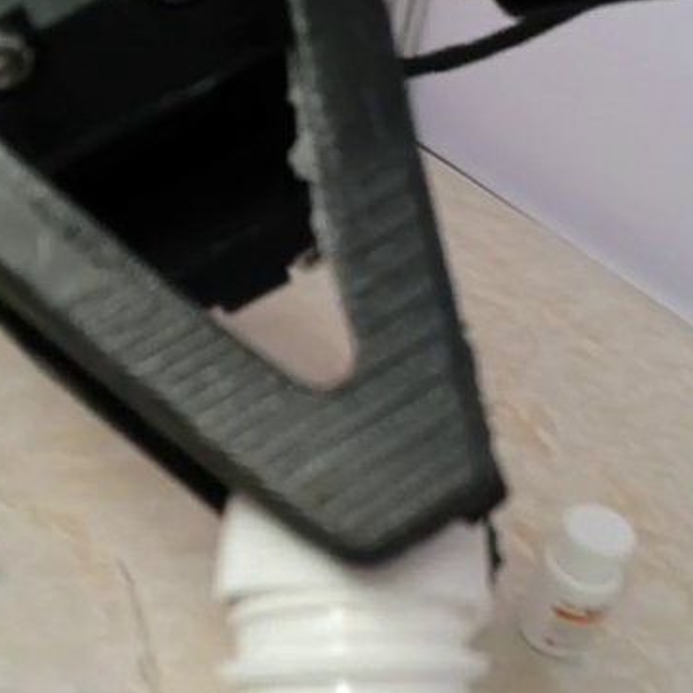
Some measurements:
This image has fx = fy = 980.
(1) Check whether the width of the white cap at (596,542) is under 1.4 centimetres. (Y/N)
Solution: N.
